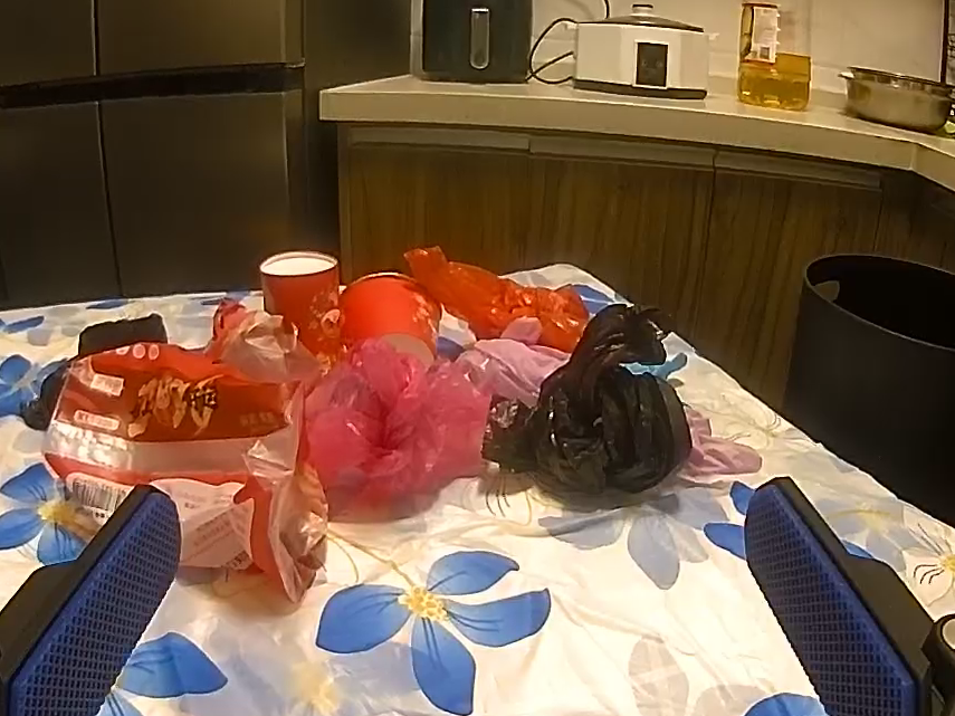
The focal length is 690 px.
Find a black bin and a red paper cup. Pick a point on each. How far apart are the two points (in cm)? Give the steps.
Black bin: at (911, 364), depth ≈ 40.0 cm
Red paper cup: at (297, 284), depth ≈ 43.2 cm
Difference in the image plane ≈ 41.7 cm
Depth difference = 43.2 - 40.0 = 3.2 cm
Total distance = √(difference in the image plane² + depth difference²) = √(41.7² + 3.2²) = 41.8 cm
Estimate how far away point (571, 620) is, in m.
0.284
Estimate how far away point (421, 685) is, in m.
0.245
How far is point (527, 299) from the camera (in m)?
0.498
